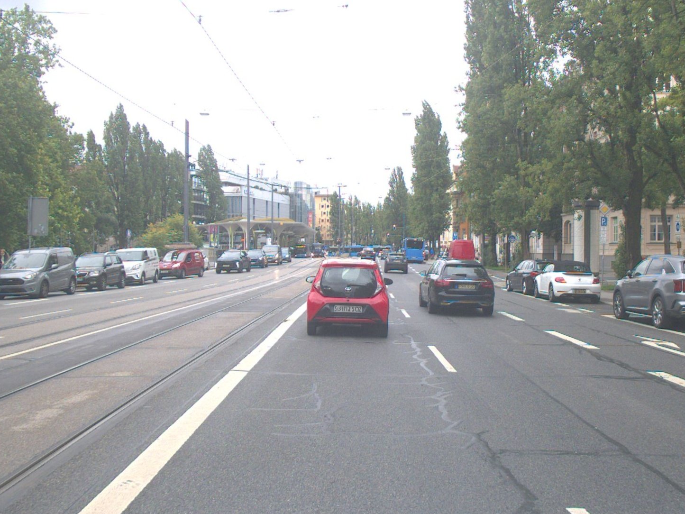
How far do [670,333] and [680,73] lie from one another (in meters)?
12.3

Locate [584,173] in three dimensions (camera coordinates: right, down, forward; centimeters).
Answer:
(1199, -393, 3744)

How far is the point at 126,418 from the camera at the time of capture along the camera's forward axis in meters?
7.21

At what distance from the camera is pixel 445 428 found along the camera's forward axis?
692cm

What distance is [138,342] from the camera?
44.6ft

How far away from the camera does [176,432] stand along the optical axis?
21.7ft

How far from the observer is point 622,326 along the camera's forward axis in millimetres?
17886

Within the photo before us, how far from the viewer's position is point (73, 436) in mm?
6248

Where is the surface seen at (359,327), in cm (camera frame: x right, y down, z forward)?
(32, 129, 1461)

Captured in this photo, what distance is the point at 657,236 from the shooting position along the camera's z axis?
58.8m

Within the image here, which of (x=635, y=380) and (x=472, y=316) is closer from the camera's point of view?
(x=635, y=380)

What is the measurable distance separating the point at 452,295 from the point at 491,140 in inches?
1776

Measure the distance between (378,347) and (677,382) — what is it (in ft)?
17.5

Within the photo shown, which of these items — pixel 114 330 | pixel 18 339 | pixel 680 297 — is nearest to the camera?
pixel 18 339

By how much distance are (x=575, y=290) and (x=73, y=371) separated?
20.9m

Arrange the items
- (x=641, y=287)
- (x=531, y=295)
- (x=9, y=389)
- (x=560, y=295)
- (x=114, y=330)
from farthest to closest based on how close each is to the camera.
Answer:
(x=531, y=295)
(x=560, y=295)
(x=641, y=287)
(x=114, y=330)
(x=9, y=389)

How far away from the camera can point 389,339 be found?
14.4 m

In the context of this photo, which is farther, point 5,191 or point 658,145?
point 5,191

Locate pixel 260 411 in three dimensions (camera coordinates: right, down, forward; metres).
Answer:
(-0.80, 1.44, 7.52)

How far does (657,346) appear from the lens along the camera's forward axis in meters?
13.8

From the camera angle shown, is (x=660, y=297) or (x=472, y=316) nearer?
(x=660, y=297)

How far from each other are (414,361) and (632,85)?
1179 inches

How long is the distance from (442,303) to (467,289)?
0.75 m
